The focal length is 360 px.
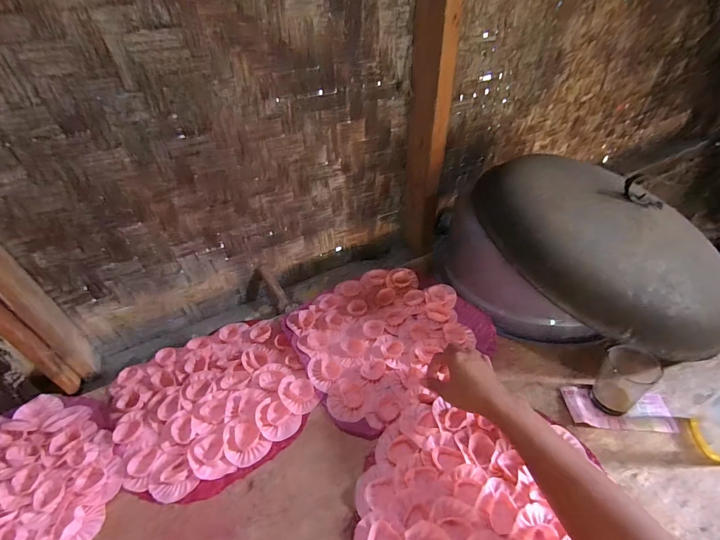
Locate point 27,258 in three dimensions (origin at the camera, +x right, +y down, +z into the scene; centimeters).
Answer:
(-61.6, -2.1, 66.6)

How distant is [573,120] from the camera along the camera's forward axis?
108.4cm

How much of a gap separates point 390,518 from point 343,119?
2.371 feet

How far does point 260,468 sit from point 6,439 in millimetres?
426

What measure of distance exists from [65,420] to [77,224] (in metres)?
0.34

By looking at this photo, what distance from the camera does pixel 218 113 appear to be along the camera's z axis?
2.150ft

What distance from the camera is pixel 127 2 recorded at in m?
0.51

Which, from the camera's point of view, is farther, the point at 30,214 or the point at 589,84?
the point at 589,84

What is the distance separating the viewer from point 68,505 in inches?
19.72

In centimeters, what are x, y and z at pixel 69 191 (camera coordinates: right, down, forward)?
(-50.1, -13.5, 62.0)

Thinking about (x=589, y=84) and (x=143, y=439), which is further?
(x=589, y=84)

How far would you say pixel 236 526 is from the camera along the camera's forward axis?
1.575 ft

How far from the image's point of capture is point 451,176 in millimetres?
1010

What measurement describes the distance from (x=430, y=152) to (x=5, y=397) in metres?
0.93

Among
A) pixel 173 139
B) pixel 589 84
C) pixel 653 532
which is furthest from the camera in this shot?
pixel 589 84

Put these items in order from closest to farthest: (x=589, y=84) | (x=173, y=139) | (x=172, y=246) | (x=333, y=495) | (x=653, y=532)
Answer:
(x=653, y=532), (x=333, y=495), (x=173, y=139), (x=172, y=246), (x=589, y=84)

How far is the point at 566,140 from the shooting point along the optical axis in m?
1.15

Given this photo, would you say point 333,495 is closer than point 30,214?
Yes

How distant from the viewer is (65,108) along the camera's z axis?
0.55m

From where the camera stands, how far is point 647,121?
4.344ft

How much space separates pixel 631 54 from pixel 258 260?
3.926 feet

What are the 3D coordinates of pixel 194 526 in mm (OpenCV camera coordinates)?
(-221, 344, 482)

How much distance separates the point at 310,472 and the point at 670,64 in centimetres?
157.8
